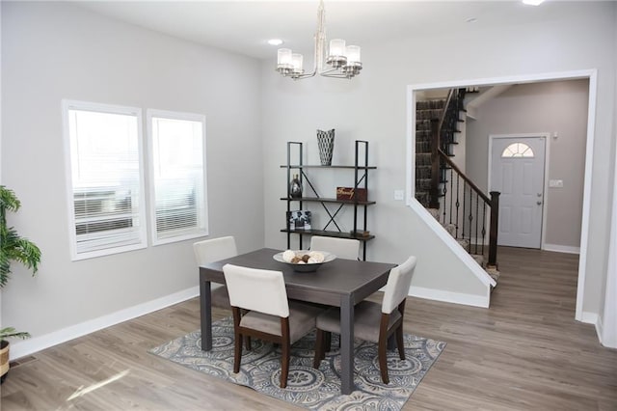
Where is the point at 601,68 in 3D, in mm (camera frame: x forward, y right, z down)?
(3869, 2633, -1236)

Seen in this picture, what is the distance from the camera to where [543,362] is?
329 centimetres

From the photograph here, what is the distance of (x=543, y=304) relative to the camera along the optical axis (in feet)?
15.1

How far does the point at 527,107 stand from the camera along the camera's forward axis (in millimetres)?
7363

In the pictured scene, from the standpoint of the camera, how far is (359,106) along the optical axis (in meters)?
5.09

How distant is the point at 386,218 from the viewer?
199 inches

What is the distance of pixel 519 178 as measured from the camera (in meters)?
7.59

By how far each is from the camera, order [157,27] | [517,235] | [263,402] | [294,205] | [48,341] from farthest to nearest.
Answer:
[517,235], [294,205], [157,27], [48,341], [263,402]

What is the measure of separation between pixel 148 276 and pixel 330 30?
3.12m

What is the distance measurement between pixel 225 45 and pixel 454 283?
370cm

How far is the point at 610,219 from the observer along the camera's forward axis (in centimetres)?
369

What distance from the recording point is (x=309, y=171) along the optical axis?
5559 millimetres

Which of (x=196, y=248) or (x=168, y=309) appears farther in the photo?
(x=168, y=309)

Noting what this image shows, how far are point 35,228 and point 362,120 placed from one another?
137 inches

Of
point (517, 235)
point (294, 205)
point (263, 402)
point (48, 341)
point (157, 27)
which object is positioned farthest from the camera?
point (517, 235)

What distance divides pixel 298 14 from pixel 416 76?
1.57 meters

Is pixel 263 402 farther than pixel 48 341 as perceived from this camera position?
No

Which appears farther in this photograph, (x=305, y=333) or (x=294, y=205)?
(x=294, y=205)

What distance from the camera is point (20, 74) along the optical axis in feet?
10.9

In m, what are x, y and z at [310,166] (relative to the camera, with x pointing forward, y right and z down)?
(5.21, 0.03, -0.47)

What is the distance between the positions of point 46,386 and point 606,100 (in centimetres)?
506

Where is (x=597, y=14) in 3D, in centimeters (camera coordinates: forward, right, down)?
(381, 256, -169)

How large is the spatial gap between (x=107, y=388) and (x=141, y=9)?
304 centimetres
